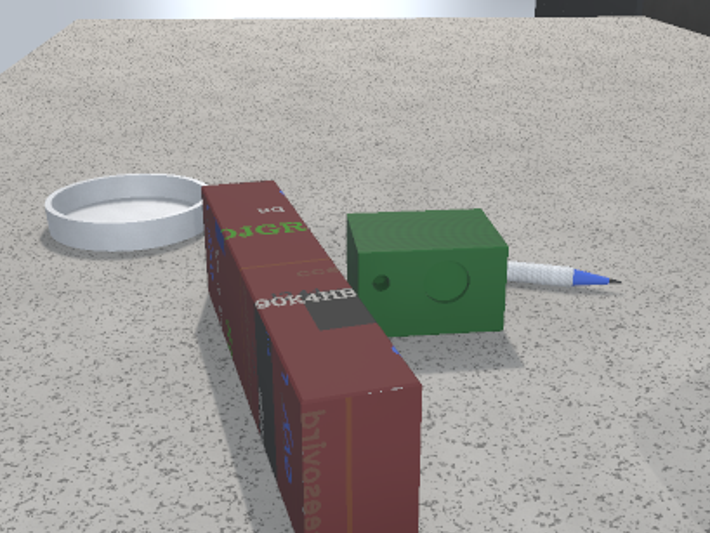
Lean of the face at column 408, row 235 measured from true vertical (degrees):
90
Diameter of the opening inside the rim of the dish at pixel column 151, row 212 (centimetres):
8.8
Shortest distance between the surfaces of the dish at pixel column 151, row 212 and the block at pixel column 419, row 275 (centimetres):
11.8
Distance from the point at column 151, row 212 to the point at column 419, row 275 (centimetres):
22.7
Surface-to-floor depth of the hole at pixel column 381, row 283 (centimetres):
0.9
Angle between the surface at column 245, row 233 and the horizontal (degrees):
0
